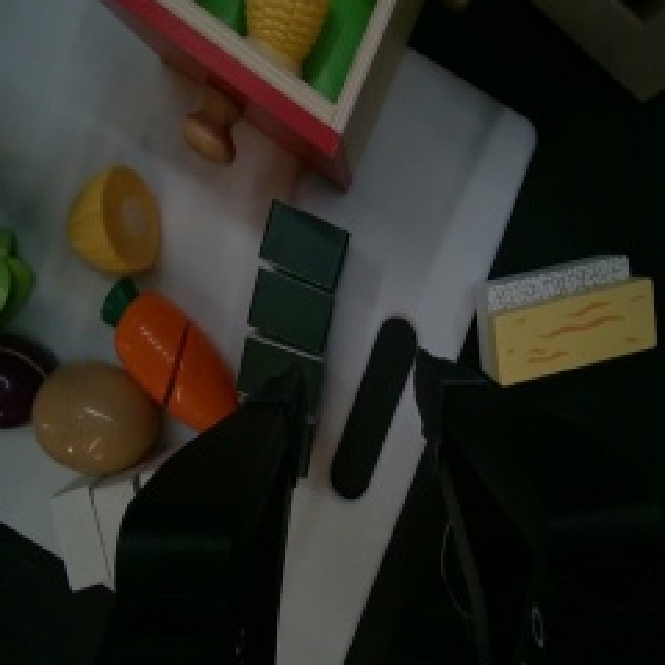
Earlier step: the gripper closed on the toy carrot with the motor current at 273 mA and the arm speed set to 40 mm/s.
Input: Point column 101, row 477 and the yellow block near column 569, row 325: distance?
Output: 21.0cm
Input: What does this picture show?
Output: A dim view past two dark gripper fingers shows toy food, including a carrot, dark green blocks and a brown rounded piece, on a white board beside a red-edged wooden drawer or box.
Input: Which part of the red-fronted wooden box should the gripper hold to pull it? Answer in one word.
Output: Knob
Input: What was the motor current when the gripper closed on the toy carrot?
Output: 273 mA
